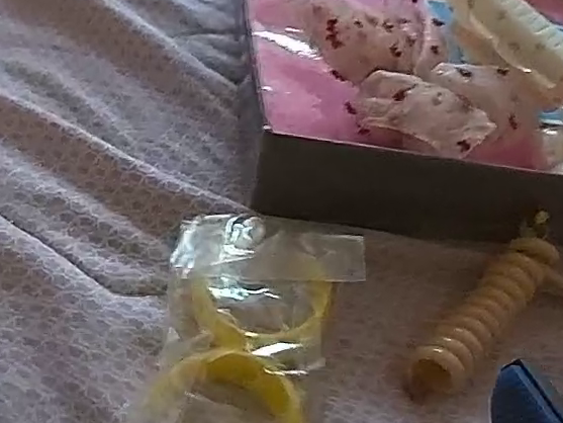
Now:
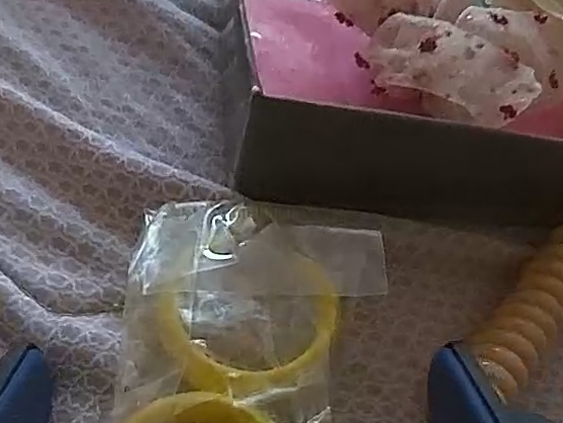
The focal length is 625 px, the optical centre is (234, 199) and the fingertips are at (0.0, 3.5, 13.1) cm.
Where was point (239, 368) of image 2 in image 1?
[255, 331]
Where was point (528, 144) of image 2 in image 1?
[490, 172]
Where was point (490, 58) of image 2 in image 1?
[450, 104]
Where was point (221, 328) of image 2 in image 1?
[241, 302]
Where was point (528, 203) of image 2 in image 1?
[488, 220]
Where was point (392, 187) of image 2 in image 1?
[375, 206]
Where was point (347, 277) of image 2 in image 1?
[336, 269]
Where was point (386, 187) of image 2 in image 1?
[370, 206]
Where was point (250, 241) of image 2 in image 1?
[263, 243]
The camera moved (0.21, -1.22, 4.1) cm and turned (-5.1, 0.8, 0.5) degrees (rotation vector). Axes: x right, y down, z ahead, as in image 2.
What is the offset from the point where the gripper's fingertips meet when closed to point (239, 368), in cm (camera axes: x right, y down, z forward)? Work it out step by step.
In image 1: (255, 331)
Lens distortion: small
Corrected for the turn = (255, 331) rotated by (5.1, -0.8, -0.5) degrees = (247, 274)
Shift in y = 274 − 368 = -94 px
Pixels from centre = 274 − 199 = 75 px
Depth = (focal length × move down − pixels from centre × move ahead) ÷ shift = (625 × (-1.22) − 75 × 4.1) ÷ (-94) = (-762.5 − 307.5) ÷ (-94) = -1070 ÷ (-94) = 11.4 cm
Right of the camera = (x − centre x) × depth ÷ focal length = (239 − 234) × 11.4 ÷ 625 = 0.1 cm
Down from the camera = (y − centre y) × depth ÷ focal length = (368 − 199) × 11.4 ÷ 625 = 3.1 cm
From the fingertips = (right, down, depth) − fingertips = (0.1, 3.1, 11.4) − (0.0, 3.5, 13.1) = (0.1, -0.4, -1.7) cm
Would closing now pinch that exact spot? yes
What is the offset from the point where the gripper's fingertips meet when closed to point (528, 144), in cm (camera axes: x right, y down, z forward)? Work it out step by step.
In image 1: (490, 172)
Lens distortion: too large to triangulate
Estimated depth ≈ 13.1 cm
Right of the camera ≈ 6.7 cm
Down from the camera ≈ -1.3 cm
From the fingertips = (right, down, depth) − fingertips = (6.7, -1.3, 13.1) − (0.0, 3.5, 13.1) = (6.7, -4.8, 0.0) cm
Would closing now pinch that exact spot? no
